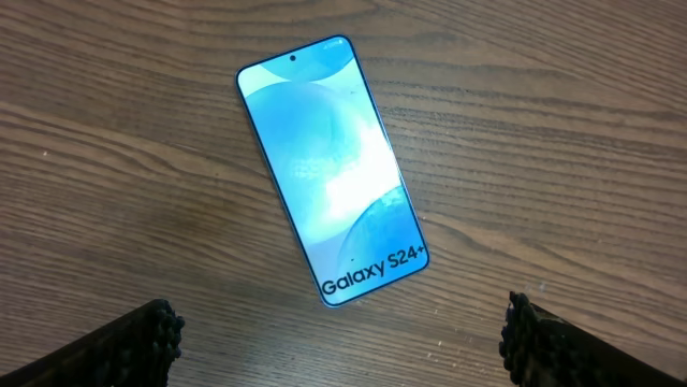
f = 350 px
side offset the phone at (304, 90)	24 millimetres to the left.
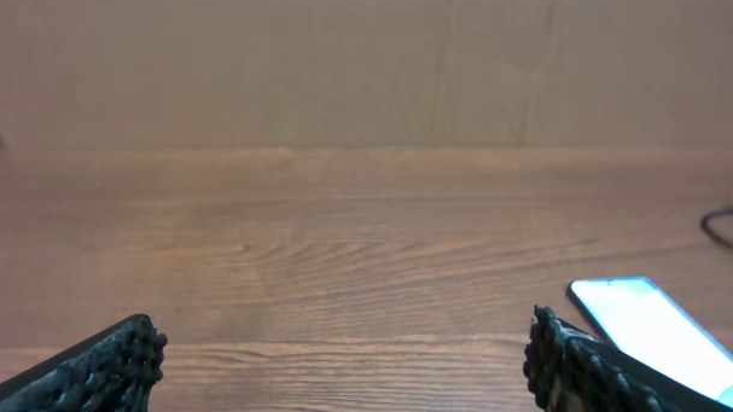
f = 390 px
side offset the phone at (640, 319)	238 millimetres to the right.
